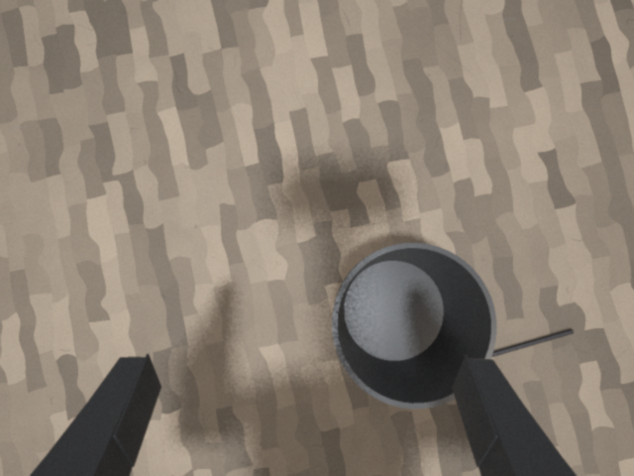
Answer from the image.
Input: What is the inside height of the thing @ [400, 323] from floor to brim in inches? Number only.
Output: 1.9
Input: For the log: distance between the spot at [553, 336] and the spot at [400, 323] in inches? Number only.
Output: 3.3
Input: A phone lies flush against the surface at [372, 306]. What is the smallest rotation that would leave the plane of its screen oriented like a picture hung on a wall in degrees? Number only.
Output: 90
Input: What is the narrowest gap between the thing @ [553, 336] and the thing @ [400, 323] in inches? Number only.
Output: 0.9
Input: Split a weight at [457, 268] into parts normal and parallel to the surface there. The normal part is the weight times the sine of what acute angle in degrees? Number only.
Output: 3
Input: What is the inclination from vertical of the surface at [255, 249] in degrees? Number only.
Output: 90
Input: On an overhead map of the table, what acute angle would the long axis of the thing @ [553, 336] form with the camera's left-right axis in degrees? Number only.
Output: 16
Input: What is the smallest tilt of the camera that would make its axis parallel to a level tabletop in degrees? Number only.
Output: 86
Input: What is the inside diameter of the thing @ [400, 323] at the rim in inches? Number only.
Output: 2.6
